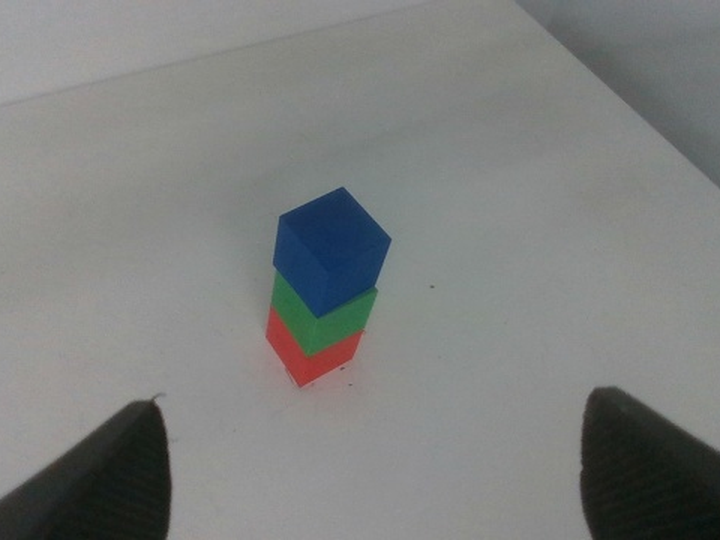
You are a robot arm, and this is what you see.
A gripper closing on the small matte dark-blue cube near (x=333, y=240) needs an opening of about 6.8 cm.
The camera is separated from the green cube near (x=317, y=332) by 44.4 cm.
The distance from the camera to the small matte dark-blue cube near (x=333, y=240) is 40.5 cm.
